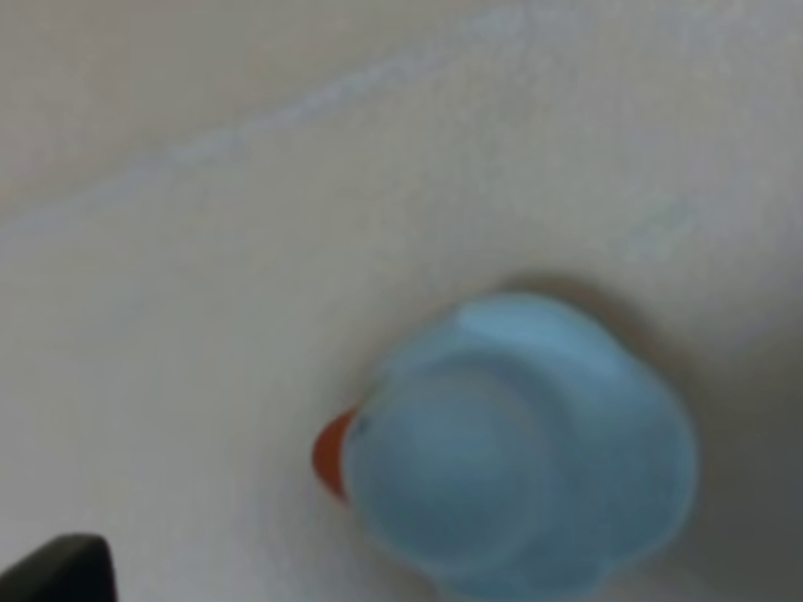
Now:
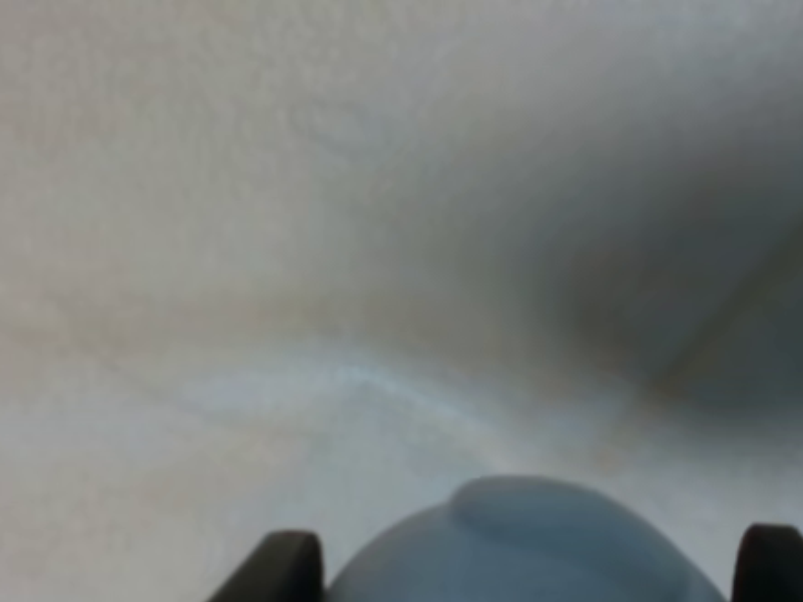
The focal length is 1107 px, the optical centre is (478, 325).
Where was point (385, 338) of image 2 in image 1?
out of view
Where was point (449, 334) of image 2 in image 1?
out of view
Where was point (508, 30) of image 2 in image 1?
out of view
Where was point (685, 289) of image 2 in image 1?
out of view
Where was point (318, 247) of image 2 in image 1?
out of view
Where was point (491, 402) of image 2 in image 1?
out of view
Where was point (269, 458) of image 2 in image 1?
out of view
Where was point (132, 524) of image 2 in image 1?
out of view
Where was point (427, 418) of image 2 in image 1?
out of view
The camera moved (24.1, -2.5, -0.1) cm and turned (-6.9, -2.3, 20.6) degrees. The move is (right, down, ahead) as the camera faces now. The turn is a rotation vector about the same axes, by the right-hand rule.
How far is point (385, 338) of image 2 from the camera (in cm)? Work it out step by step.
Same point in image 1: out of view, so can't triangulate
Depth by eye ~ 19.4 cm
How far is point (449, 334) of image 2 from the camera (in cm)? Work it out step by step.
Same point in image 1: out of view, so can't triangulate
Depth by eye ~ 19.4 cm
